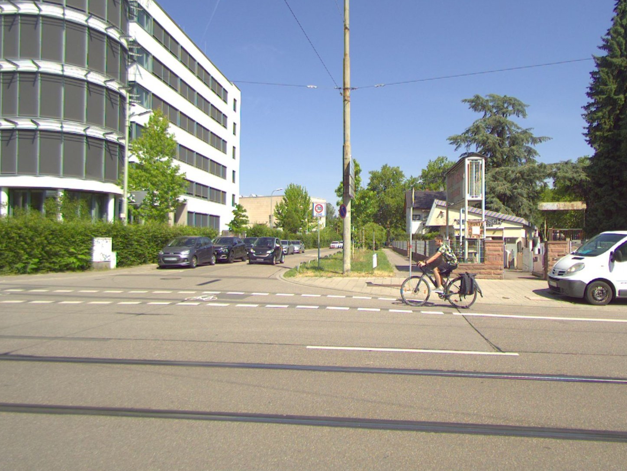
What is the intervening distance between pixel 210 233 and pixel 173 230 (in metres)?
5.39

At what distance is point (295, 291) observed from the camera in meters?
12.2

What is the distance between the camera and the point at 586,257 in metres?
11.0

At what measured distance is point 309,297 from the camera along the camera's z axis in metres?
11.0

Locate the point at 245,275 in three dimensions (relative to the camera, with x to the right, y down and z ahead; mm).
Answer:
(-2557, 1451, 16523)

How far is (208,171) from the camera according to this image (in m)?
50.3

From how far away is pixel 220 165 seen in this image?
176 feet

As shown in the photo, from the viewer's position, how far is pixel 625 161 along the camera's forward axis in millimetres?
28478

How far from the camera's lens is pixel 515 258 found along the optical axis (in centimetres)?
2022

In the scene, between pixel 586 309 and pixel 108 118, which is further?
pixel 108 118

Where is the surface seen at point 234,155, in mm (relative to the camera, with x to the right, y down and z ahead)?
(-10685, -10517, 59220)

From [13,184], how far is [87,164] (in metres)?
4.01

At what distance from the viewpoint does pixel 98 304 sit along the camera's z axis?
9899 mm

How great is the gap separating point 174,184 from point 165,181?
52 centimetres

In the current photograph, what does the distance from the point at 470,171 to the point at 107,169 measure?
855 inches

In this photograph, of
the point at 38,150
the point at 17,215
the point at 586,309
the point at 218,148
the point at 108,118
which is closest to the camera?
the point at 586,309

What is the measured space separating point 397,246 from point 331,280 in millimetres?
34604

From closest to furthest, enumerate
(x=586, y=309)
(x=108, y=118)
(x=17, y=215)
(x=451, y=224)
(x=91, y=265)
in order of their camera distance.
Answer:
(x=586, y=309), (x=17, y=215), (x=91, y=265), (x=108, y=118), (x=451, y=224)

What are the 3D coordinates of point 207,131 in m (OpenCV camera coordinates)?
(-12.15, -11.45, 49.79)

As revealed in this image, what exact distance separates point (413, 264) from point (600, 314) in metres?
13.4

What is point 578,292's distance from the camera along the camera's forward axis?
1102 centimetres

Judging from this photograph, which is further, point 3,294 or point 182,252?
point 182,252

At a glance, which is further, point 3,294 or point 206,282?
point 206,282
